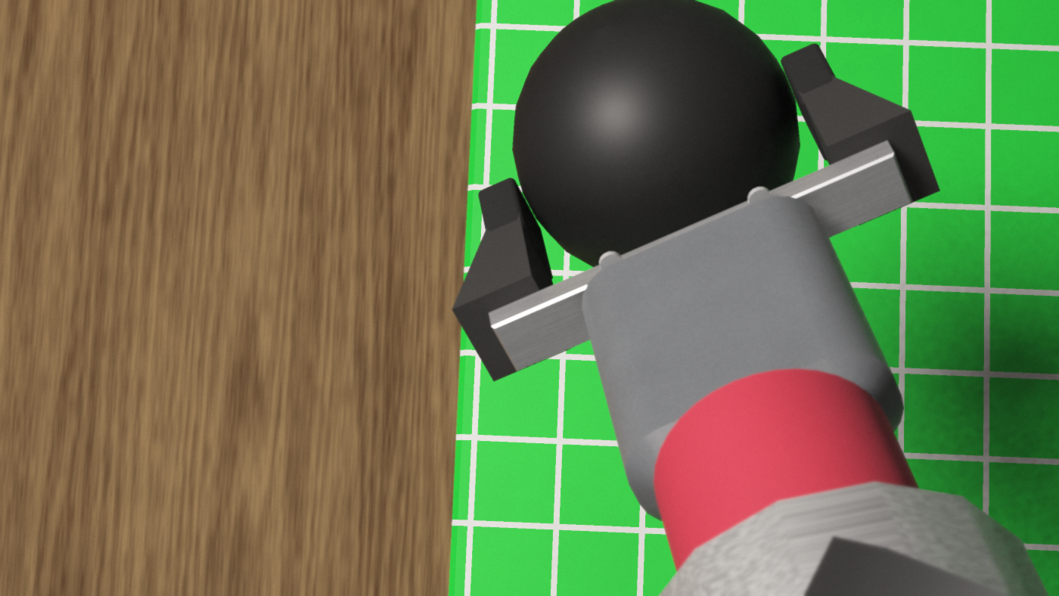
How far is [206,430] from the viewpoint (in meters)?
1.399

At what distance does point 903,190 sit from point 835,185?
0.015 meters

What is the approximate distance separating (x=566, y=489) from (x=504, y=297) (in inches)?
9.45

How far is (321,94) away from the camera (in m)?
1.437

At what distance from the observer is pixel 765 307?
0.376m

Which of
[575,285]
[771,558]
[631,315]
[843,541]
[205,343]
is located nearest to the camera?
[843,541]

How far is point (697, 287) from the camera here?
389 mm

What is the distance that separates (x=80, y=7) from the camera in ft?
4.748

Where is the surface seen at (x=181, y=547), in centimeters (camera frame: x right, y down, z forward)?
(-24.7, 17.7, 138.7)

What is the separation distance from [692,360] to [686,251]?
34 mm

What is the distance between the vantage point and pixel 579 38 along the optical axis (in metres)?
0.440

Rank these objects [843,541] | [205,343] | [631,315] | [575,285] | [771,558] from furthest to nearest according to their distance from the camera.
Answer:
[205,343] → [575,285] → [631,315] → [771,558] → [843,541]

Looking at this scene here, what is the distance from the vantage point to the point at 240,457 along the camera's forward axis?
1.396 metres

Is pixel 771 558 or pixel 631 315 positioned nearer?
pixel 771 558

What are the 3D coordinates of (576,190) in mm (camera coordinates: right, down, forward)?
(10, -24, 435)

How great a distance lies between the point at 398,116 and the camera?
4.706 feet

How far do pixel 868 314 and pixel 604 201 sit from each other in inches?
9.83

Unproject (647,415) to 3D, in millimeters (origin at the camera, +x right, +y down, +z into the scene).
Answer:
(22, 22, 367)

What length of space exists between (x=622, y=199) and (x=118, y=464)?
1025 mm

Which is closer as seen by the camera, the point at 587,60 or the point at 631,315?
the point at 631,315

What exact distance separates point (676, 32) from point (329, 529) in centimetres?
99.7

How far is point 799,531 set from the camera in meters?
0.298
